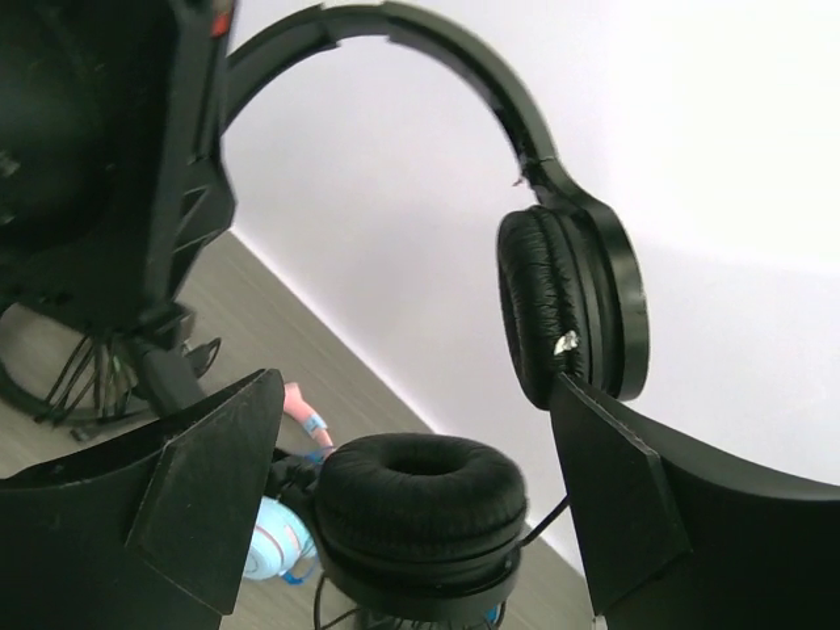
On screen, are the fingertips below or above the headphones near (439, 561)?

Above

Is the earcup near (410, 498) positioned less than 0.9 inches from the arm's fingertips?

No

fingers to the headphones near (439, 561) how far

50 millimetres

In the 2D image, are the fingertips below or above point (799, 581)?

Above

